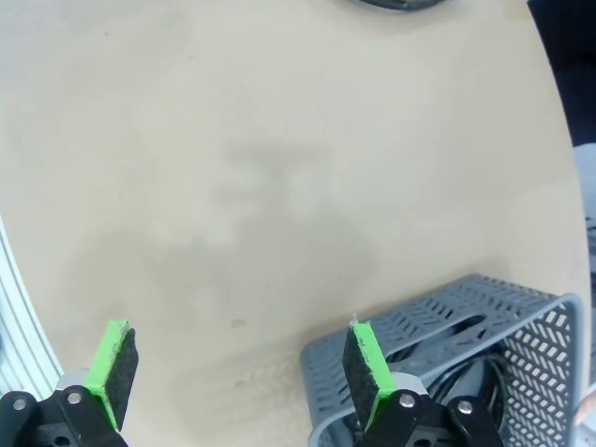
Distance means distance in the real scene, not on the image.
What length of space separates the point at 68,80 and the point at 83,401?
0.992 feet

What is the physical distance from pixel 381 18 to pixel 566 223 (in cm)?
30.3

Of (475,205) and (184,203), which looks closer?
(184,203)

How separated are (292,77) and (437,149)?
0.145 meters

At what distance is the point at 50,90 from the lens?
0.272m

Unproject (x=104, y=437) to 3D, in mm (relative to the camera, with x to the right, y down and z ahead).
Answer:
(-42, 46, 65)

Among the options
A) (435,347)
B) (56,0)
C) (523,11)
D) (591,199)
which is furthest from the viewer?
(591,199)

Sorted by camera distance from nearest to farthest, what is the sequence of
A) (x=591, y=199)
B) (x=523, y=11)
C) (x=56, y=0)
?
(x=56, y=0), (x=523, y=11), (x=591, y=199)

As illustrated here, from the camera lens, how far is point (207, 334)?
0.312m

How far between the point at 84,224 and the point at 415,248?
0.294 meters

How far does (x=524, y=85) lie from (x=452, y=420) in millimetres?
379

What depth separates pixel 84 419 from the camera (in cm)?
6.8

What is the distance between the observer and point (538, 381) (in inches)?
11.44

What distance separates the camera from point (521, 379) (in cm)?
32.1

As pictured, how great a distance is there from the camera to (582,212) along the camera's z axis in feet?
1.178

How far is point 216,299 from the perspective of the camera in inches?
12.22

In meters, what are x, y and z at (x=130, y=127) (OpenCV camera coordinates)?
(-0.139, -0.080, 0.287)

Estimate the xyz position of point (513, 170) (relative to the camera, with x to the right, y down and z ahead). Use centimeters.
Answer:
(22.0, -5.4, 34.0)

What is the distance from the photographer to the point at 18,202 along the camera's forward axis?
0.907 feet

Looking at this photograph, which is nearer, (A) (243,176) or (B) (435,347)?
(B) (435,347)

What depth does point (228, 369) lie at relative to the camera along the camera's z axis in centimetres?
31.7

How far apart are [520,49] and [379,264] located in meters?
0.283

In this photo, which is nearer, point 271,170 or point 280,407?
point 271,170
